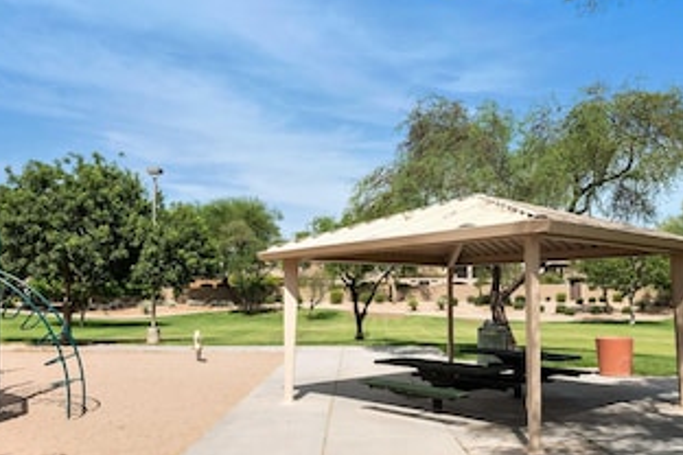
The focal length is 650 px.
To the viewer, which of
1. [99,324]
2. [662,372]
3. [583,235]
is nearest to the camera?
[583,235]

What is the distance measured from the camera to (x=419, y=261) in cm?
1492

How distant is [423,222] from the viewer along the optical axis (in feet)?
33.6

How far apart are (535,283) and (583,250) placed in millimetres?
4835

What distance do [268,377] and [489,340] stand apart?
5.37 meters

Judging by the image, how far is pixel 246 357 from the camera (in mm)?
21246

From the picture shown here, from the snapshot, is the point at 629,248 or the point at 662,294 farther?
the point at 662,294

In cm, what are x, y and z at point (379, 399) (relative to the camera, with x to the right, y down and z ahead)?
(70, 328, 1206)

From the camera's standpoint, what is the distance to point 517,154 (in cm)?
2126

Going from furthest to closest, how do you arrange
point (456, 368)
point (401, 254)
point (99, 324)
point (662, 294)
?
point (662, 294) → point (99, 324) → point (401, 254) → point (456, 368)

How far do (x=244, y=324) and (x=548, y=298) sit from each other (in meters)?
33.3

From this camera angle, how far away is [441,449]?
797 cm

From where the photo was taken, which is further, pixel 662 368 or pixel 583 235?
pixel 662 368

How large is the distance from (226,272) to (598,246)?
54.7 metres

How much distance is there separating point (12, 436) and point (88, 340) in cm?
2181

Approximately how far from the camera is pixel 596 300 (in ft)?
206

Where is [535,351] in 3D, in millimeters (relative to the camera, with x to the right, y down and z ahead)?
(2376, 1566, 8144)

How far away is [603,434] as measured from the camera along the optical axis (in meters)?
8.99

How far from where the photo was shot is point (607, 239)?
974cm

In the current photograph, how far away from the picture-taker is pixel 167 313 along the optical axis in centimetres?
5853

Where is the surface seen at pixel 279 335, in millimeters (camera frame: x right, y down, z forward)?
(-3320, 5728, 33220)

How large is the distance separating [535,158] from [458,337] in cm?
1427

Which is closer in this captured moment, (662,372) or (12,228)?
(662,372)
